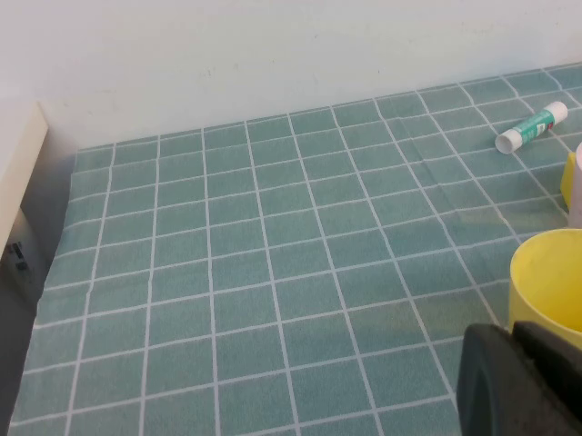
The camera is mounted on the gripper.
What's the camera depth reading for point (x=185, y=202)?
Roughly 510 millimetres.
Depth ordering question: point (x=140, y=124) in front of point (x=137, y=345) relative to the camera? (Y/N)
N.
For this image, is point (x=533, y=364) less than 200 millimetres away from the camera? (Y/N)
Y.
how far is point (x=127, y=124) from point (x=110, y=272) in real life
Roughly 207 millimetres.
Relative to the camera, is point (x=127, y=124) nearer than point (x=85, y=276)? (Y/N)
N.
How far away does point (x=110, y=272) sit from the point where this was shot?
Roughly 449 millimetres.
